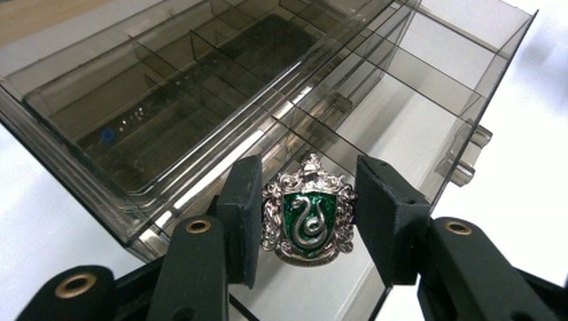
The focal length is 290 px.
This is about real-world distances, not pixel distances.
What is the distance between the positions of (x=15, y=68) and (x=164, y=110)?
0.129 meters

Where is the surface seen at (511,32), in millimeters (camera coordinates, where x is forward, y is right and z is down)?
(178, 140, -79)

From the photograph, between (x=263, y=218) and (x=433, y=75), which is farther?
(x=433, y=75)

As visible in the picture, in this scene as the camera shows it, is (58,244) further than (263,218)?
Yes

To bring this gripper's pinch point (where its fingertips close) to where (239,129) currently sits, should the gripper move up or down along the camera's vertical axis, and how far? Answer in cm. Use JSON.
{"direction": "up", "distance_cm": 1.8}

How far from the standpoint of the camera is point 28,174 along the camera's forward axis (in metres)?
0.192

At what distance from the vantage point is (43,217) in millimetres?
179

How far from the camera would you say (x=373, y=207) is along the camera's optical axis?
0.269ft

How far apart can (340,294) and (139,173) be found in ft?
0.501

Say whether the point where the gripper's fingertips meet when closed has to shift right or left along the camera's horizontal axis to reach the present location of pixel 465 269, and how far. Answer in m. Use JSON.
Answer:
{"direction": "right", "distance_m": 0.025}

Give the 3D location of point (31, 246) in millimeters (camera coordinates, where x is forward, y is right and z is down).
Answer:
(170, -149, 51)

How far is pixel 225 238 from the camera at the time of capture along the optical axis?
0.224 ft

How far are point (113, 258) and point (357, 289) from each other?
5.84 inches

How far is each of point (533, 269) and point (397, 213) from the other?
0.201 metres

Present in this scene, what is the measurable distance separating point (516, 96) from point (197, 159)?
12.70 inches

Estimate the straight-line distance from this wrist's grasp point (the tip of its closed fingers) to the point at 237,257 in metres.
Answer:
0.048

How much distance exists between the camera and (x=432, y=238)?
2.66 inches

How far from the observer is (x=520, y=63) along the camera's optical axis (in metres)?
0.307

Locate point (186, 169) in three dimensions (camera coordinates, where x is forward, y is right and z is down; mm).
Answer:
(89, -30, 3)

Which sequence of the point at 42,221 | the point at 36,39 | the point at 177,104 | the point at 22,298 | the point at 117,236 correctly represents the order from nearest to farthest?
the point at 117,236
the point at 22,298
the point at 42,221
the point at 177,104
the point at 36,39

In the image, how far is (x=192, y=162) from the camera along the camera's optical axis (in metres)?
0.090

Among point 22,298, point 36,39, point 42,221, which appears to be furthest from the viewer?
point 36,39

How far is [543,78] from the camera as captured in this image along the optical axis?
11.76 inches

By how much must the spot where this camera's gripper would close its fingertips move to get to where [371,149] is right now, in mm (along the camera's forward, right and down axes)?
(118, 60, -17)

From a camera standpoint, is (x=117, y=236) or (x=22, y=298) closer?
(x=117, y=236)

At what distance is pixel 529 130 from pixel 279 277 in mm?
260

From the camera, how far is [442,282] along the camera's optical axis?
0.206ft
